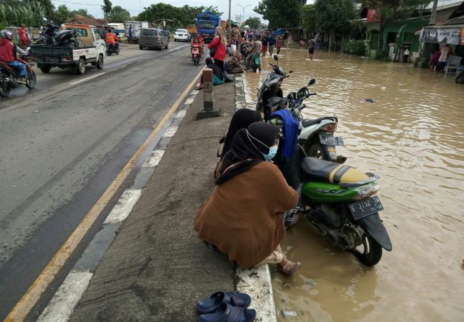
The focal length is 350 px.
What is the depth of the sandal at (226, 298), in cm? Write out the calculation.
Edge pixels: (195, 306), (250, 297)
True span ≈ 37.4 cm
Span in the image = √((250 - 195)² + (306 - 297)²) = 56 px
Distance from the camera = focal length · true span / span in the image = 350 · 37.4 / 56 = 233.8 cm
